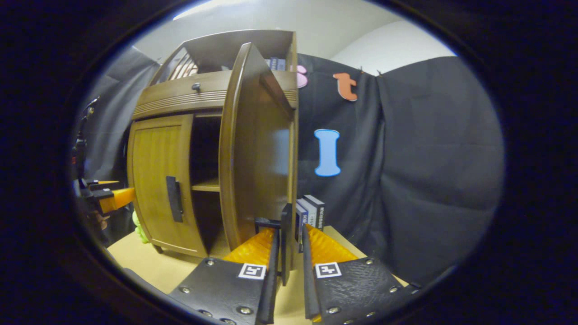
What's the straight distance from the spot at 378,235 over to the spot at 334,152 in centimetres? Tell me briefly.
roughly 80.8cm
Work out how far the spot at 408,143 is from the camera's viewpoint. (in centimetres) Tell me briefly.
Somewhere near 68.5cm.
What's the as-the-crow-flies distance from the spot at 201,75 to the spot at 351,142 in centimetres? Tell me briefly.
approx 88.4cm
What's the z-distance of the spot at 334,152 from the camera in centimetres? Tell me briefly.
It's 84.1cm away.
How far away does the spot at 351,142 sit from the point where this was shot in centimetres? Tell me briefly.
About 86.2cm from the camera.
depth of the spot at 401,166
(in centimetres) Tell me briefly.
Looks like 73.4cm.
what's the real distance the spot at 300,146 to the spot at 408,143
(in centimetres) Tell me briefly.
Straight line: 71.5cm.
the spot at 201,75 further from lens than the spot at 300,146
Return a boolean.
False
